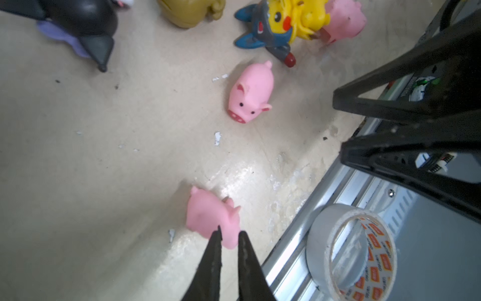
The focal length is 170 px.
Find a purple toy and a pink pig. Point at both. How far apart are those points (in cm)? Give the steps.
Purple toy: pixel (52, 30), depth ≈ 9.9 cm
Pink pig: pixel (251, 91), depth ≈ 13.0 cm
Offset in the image plane ≈ 12.3 cm
Depth offset = 13.0 - 9.9 = 3.1 cm
Straight-line distance = sqrt(offset in the image plane^2 + depth offset^2) = sqrt(12.3^2 + 3.1^2) = 12.7 cm
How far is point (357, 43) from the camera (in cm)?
20.8
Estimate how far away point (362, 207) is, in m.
0.20
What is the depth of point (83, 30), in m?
0.10
